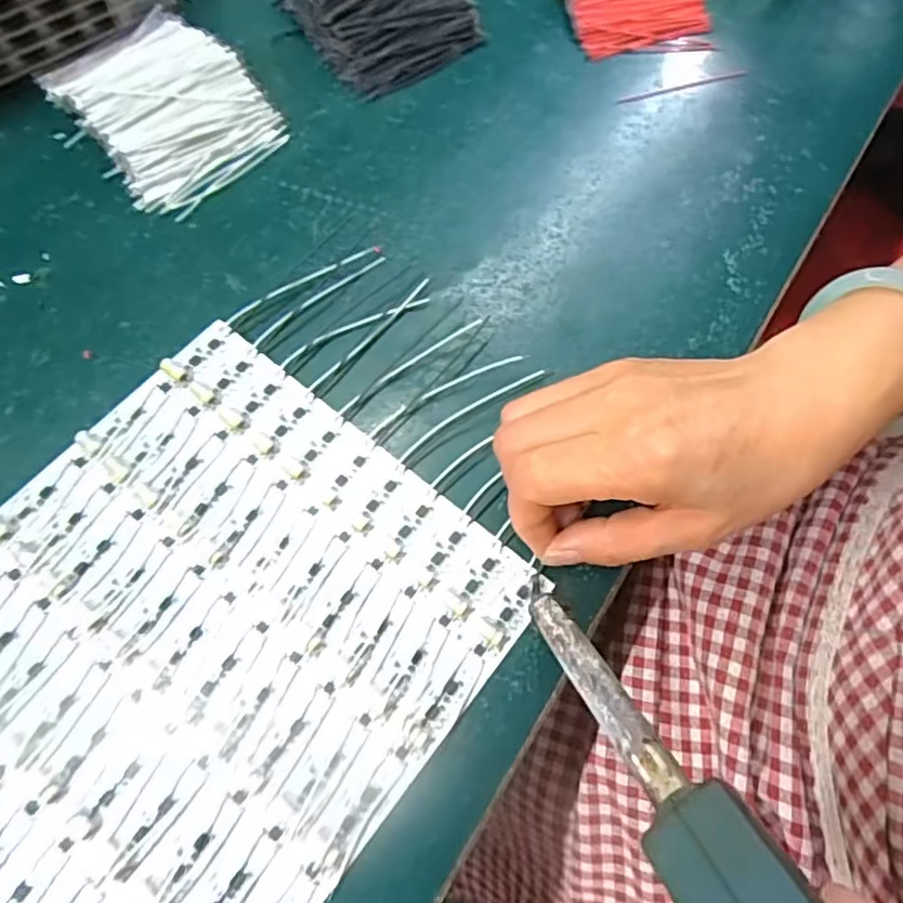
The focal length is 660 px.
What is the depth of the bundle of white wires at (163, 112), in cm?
35.1
